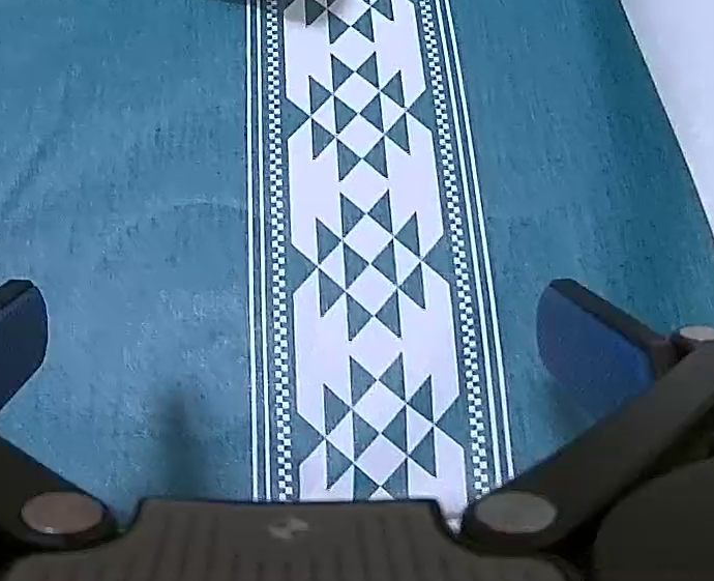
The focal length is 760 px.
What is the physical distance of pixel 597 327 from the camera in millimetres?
116

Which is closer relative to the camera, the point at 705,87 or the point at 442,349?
the point at 705,87

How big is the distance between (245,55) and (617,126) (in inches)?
4.85

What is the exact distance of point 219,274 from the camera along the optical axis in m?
0.222

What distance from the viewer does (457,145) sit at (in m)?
0.235

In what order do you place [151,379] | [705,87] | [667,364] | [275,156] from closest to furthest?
[667,364]
[705,87]
[151,379]
[275,156]

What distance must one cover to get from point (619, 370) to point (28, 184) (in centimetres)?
19.0

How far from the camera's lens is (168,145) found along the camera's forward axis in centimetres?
23.2

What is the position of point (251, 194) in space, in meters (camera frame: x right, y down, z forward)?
(-0.031, -0.029, 0.229)

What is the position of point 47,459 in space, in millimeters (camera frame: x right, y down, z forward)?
(-85, 51, 205)

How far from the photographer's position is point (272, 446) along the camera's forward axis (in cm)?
20.9

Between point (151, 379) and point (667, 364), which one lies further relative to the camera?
point (151, 379)

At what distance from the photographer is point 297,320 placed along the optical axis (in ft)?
0.718

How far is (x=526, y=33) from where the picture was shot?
0.247 metres

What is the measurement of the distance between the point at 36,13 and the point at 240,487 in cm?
17.6

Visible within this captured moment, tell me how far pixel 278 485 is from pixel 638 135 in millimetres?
150

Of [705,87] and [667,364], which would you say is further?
[705,87]

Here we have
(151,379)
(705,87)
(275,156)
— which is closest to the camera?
(705,87)

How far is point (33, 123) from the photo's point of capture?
233 mm

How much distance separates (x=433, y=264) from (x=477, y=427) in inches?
1.94

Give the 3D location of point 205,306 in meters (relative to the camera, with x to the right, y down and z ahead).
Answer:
(-0.043, 0.005, 0.219)

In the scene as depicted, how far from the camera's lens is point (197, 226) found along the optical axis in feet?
0.740

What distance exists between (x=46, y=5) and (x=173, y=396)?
147 mm
